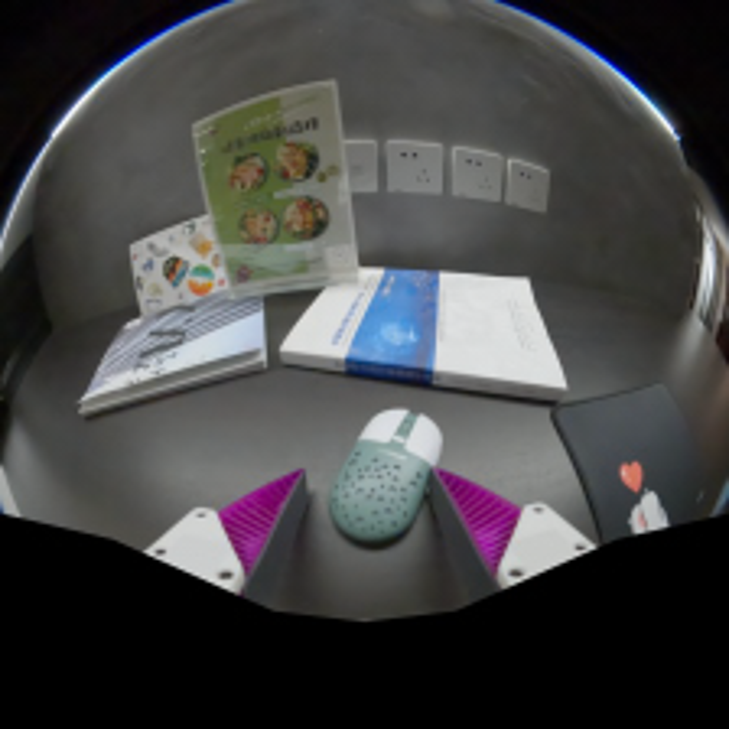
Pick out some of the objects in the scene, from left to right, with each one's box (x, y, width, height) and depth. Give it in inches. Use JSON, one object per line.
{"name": "gray paperback book", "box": [78, 293, 189, 124], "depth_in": 12.9}
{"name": "white patterned card", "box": [130, 215, 98, 101], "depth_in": 16.0}
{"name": "white wall socket", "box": [146, 508, 98, 84], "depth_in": 2.8}
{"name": "green menu in clear stand", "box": [192, 81, 166, 215], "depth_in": 11.6}
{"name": "white and blue book", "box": [280, 267, 286, 133], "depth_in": 12.1}
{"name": "green and white computer mouse", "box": [329, 410, 114, 133], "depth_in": 5.8}
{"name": "white wall socket", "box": [345, 140, 33, 52], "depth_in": 13.5}
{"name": "white wall socket", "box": [387, 140, 56, 55], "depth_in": 14.0}
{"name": "white wall socket", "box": [452, 146, 52, 56], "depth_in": 14.0}
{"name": "white wall socket", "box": [504, 159, 46, 53], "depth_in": 13.9}

